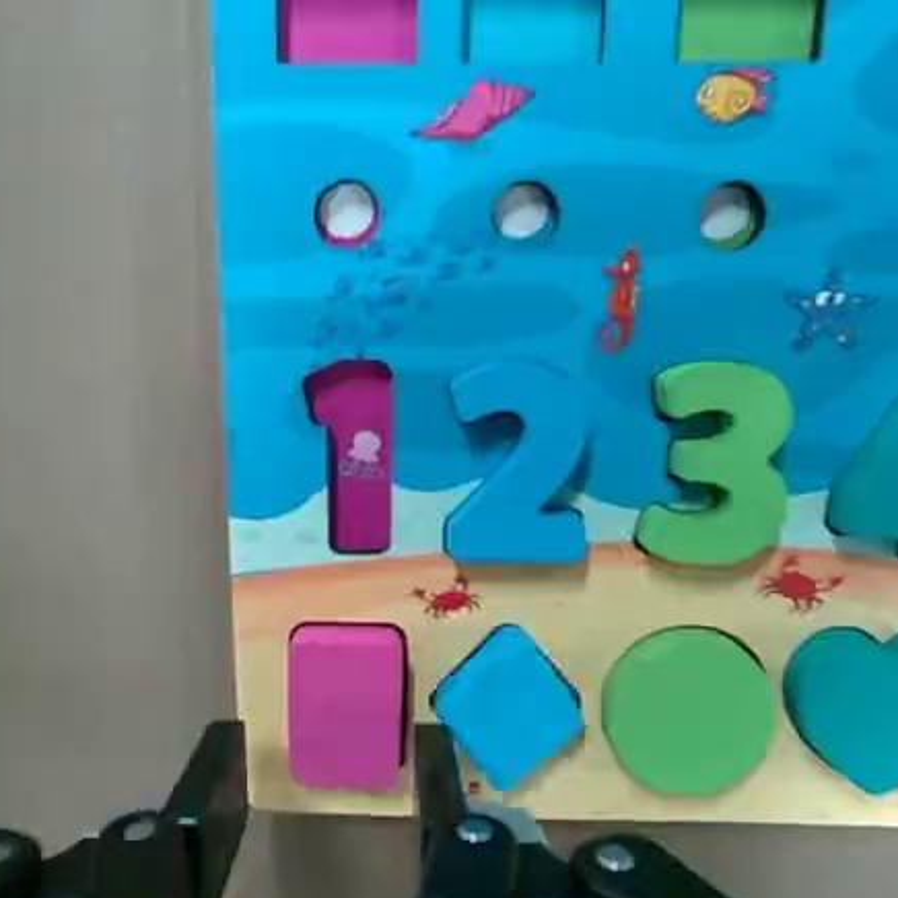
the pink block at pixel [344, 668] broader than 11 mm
Yes.
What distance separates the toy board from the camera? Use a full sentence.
The depth of the toy board is 148 mm.
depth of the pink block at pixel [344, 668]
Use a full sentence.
Seen from the camera, the pink block at pixel [344, 668] lies at a depth of 161 mm.
